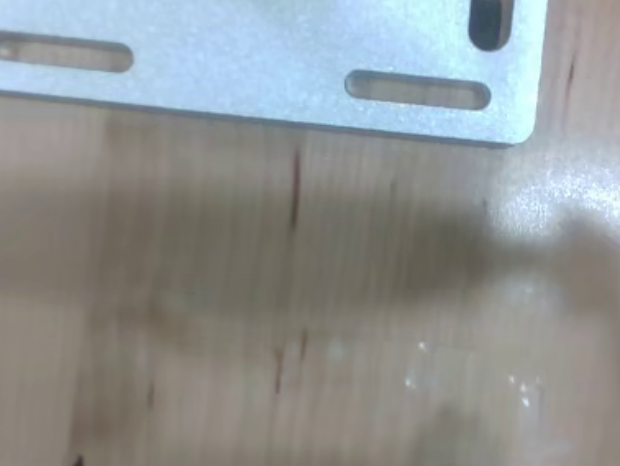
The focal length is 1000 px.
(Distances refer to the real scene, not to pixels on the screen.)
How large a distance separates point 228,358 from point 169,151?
0.153 feet

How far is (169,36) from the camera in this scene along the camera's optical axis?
215mm

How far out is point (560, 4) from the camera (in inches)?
8.45

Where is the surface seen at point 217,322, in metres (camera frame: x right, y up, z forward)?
(-0.020, -0.019, 0.218)

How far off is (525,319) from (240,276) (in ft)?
0.21

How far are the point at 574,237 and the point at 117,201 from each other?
99 mm

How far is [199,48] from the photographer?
21.5 cm

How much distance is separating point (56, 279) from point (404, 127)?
0.08 metres

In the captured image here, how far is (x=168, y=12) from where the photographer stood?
0.21m

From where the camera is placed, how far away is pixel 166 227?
0.718 ft

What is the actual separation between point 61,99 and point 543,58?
104mm

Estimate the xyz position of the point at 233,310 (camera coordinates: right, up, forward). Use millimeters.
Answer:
(-17, -17, 218)

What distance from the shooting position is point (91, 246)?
0.22 metres

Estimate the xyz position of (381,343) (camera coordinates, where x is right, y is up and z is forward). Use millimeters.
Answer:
(15, -24, 216)

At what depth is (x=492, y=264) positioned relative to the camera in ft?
0.71

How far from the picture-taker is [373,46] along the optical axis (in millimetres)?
212

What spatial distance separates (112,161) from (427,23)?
74mm

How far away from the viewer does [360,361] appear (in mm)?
216
